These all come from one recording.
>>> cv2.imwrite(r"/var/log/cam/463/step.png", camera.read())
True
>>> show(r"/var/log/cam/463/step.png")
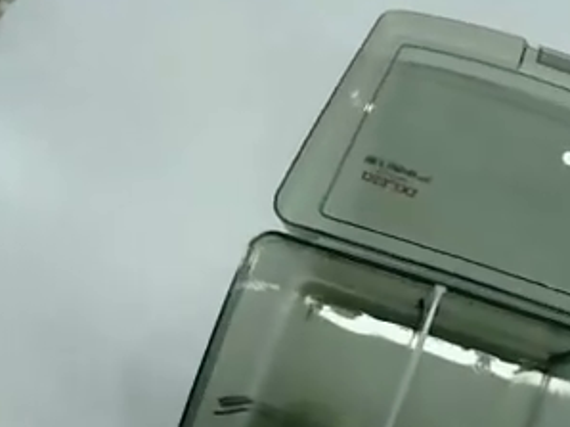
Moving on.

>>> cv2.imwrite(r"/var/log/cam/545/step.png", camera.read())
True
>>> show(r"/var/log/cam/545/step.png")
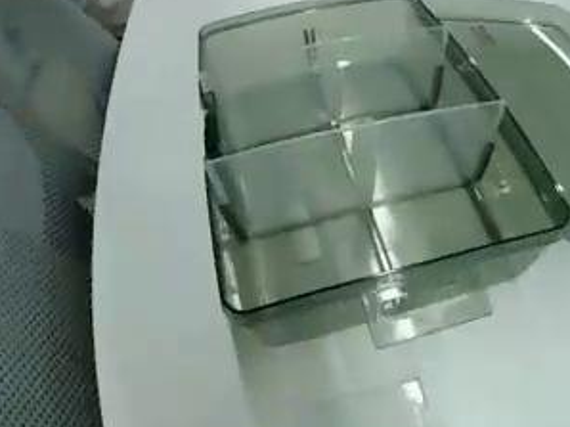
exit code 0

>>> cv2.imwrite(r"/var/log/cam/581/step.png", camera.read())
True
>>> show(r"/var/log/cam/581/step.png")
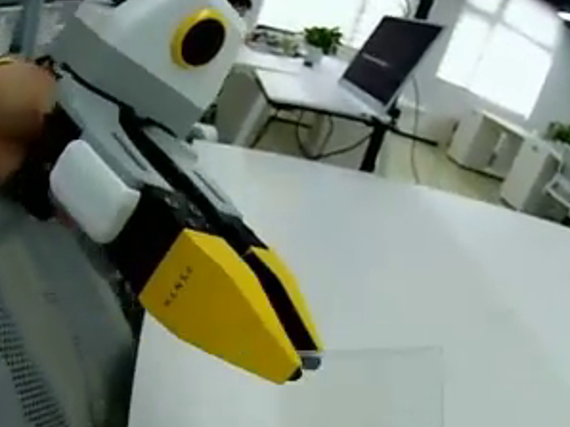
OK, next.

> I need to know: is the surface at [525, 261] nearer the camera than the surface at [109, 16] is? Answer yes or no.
no
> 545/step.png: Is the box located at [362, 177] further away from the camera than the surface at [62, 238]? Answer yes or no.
no
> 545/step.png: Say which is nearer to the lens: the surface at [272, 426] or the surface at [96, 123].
Should be the surface at [272, 426].
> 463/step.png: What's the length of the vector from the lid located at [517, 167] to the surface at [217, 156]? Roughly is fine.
That's roughly 5 in.
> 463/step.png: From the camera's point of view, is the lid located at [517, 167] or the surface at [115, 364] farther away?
The surface at [115, 364] is further.
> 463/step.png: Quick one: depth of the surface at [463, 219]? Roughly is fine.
Estimated at 5 in.
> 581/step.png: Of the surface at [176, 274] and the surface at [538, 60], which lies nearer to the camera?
The closer one is the surface at [176, 274].
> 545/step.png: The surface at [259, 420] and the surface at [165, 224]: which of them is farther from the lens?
The surface at [165, 224], I'd say.
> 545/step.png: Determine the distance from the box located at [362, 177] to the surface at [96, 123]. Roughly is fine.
My estimate is 10 in.
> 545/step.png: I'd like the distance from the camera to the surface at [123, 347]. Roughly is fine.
Looks like 6 in.
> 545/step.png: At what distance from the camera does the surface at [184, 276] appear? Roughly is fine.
Depth: 7 in.
